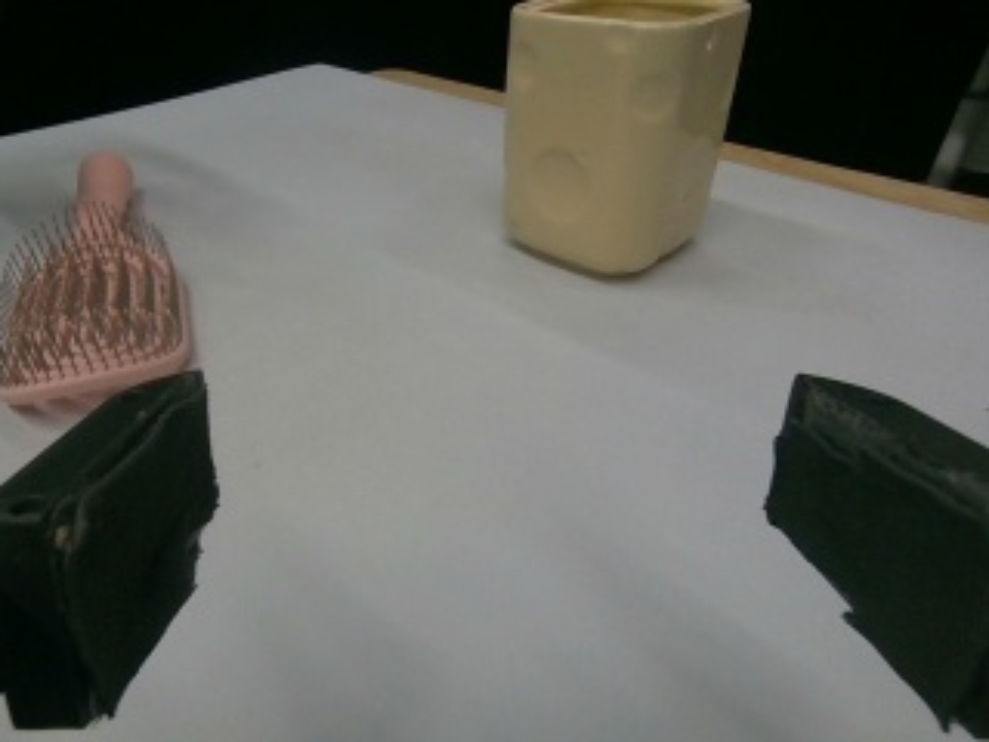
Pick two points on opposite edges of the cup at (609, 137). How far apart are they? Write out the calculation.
Real size ~ 9.6 cm
Edge pixels: (505, 137), (721, 137)
Size in the image = 721 - 505 = 216 px
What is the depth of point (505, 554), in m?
0.193
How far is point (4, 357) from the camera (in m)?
0.262
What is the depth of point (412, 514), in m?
0.206
